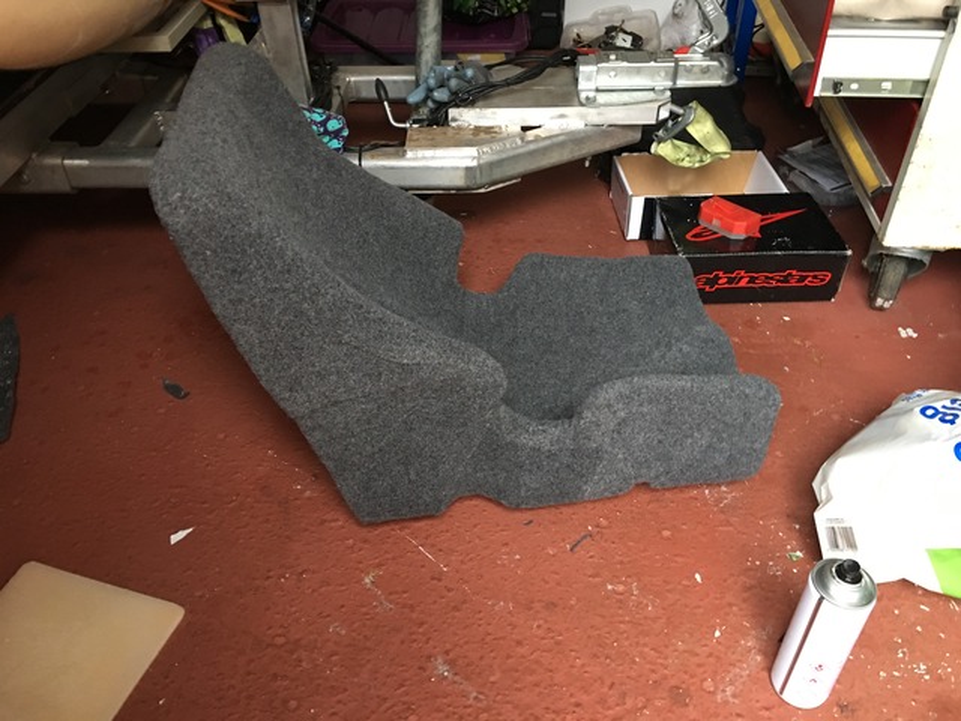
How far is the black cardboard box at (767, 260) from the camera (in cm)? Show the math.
Endpoints: (671, 251), (847, 246)
Physical size ≈ 36.3 cm
Size in pixels = √((847 − 671)² + (251 − 246)²) = 176 px
Focal length ≈ 800 px
Distance = focal length × physical size / size in pixels = 800 × 36.3 / 176 = 165.0 cm
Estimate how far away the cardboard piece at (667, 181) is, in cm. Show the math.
Endpoints: (609, 194), (787, 191)
Physical size ≈ 40.9 cm
Size in pixels = √((787 − 609)² + (194 − 191)²) = 178 px
Distance = focal length × physical size / size in pixels = 800 × 40.9 / 178 = 183.8 cm
